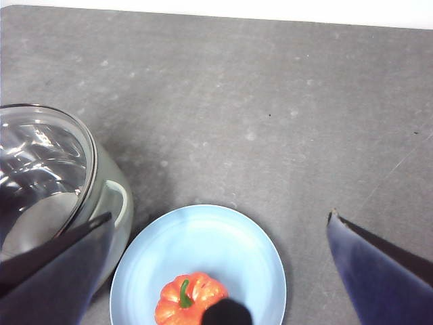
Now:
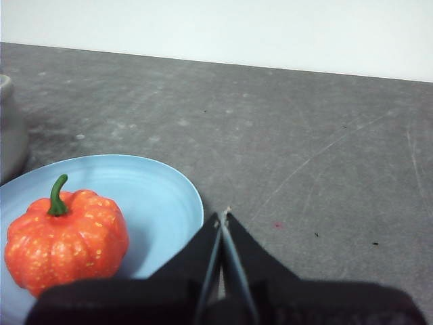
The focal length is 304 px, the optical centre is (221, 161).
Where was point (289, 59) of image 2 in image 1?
[359, 13]
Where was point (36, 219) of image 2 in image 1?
[173, 312]
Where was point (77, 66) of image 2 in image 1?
[133, 45]
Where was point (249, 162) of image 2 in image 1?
[317, 194]
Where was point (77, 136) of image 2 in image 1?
[161, 163]
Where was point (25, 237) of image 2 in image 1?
out of view
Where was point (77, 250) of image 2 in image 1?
out of view
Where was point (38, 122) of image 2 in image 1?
[124, 144]
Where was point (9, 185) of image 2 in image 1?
[132, 244]
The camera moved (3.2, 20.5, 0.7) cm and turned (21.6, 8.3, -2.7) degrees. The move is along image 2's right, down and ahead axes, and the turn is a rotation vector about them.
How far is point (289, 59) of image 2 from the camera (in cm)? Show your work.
Same point in image 1: (359, 13)
Lens distortion: small
Without the rotation = (359, 13) rotated by (-21.6, -8.3, 2.7) degrees = (302, 146)
Shift in y = 146 - 59 = 87 px
Pixels from centre = 146 - 161 = -15 px
Depth = (focal length * move down - pixels from centre * move ahead) / shift = (304 * 20.5 - (-15) * 0.7) / 87 = (6232 - (-10.5)) / 87 = 6242.5 / 87 = 71.8 cm
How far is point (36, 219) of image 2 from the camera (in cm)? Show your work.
Same point in image 1: (173, 312)
Lens distortion: small
Without the rotation = (173, 312) rotated by (-21.6, -8.3, 2.7) degrees = (87, 507)
Shift in y = 507 - 219 = 288 px
Pixels from centre = 507 - 161 = 346 px
Depth = (focal length * move down - pixels from centre * move ahead) / shift = (304 * 20.5 - 346 * 0.7) / 288 = (6232 - 242.2) / 288 = 5989.8 / 288 = 20.8 cm
